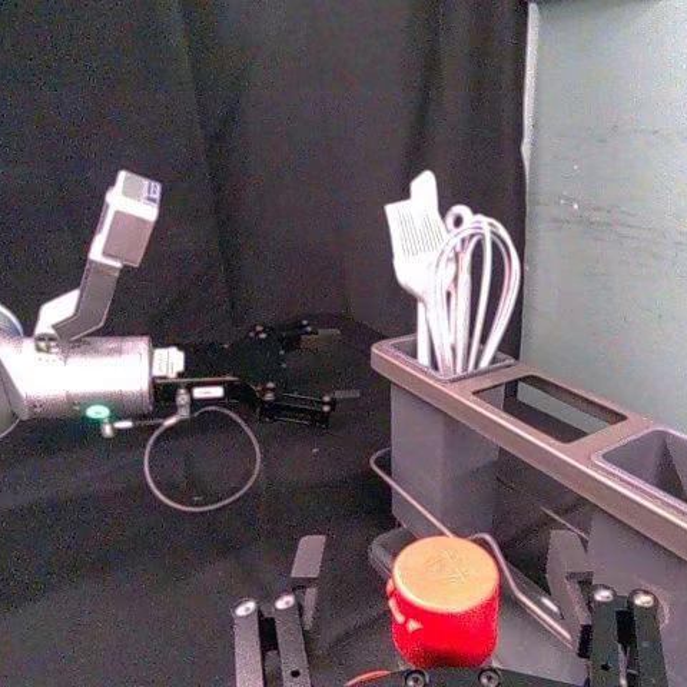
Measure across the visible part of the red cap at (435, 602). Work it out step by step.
Real span: about 3.0 cm
Endpoints: (388, 602), (500, 602)
Span in the image = 500 - 388 = 112 px
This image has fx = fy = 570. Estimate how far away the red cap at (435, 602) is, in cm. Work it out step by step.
Depth = focal length * real span / span in the image = 570 * 3.0 / 112 = 15.3 cm
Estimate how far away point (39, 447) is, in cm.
53.8
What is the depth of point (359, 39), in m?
0.80
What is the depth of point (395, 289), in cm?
97.5
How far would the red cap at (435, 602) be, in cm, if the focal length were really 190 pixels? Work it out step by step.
Depth = focal length * real span / span in the image = 190 * 3.0 / 112 = 5.1 cm
